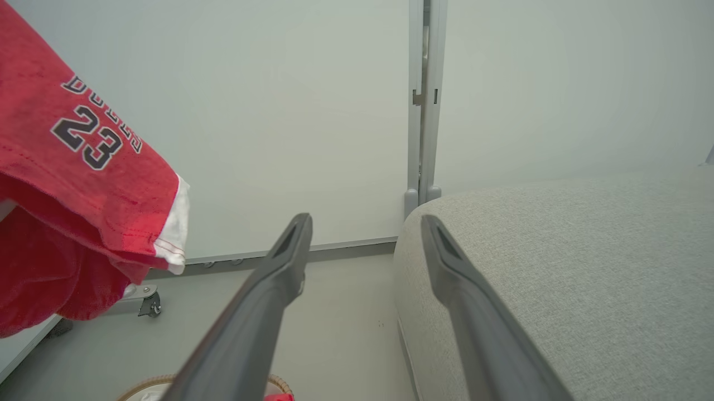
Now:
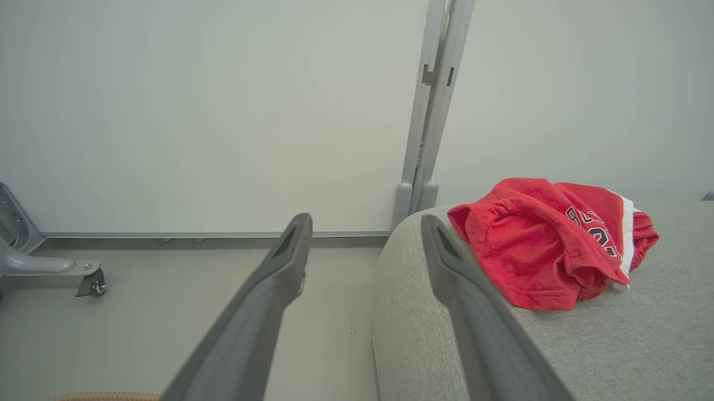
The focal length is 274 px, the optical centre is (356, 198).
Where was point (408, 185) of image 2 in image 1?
[414, 191]
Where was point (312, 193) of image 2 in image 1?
[332, 208]
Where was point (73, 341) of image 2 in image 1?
[138, 354]
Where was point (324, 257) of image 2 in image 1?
[348, 266]
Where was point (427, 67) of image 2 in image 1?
[415, 91]
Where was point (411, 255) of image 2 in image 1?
[419, 233]
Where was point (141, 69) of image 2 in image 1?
[190, 120]
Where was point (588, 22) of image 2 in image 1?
[543, 37]
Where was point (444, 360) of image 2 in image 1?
hidden
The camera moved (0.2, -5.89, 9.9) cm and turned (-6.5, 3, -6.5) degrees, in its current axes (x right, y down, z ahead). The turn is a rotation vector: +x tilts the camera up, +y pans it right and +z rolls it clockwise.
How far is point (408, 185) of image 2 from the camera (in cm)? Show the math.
Match in image 1: (414, 191)
Lens distortion: small
With the camera's turn undone = (414, 191) rotated by (6.5, -3, 6.5) degrees = (402, 166)
Disparity in y = 166 − 185 = -19 px
Pixels from centre = 166 − 198 = -32 px
Depth = (focal length × move down − pixels from centre × move ahead) / disparity = (274 × (-5.89) − (-32) × 9.9) / (-19) = (-1613.86 − (-316.8)) / (-19) = -1297.06 / (-19) = 68.3 cm
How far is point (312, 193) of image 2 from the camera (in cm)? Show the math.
Match in image 1: (332, 208)
Lens distortion: small
With the camera's turn undone = (332, 208) rotated by (6.5, -3, 6.5) degrees = (318, 173)
Disparity in y = 173 − 193 = -20 px
Pixels from centre = 173 − 198 = -25 px
Depth = (focal length × move down − pixels from centre × move ahead) / disparity = (274 × (-5.89) − (-25) × 9.9) / (-20) = (-1613.86 − (-247.5)) / (-20) = -1366.36 / (-20) = 68.3 cm
